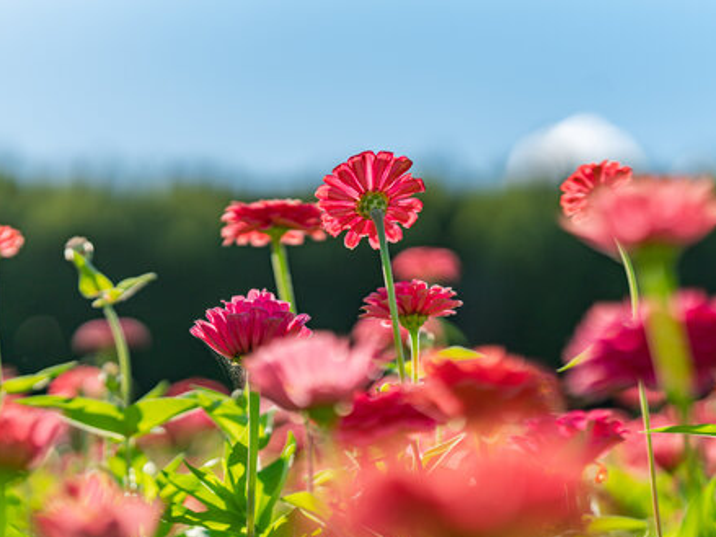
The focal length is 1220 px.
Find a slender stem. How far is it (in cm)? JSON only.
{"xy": [643, 405], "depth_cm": 72.4}
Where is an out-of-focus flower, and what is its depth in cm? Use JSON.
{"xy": [707, 333], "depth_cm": 56.2}
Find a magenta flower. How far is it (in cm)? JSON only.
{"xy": [310, 371], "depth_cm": 55.9}
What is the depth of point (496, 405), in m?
0.558
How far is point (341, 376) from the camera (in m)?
0.560
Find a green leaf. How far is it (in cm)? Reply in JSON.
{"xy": [85, 413], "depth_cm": 80.9}
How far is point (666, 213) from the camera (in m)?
0.509
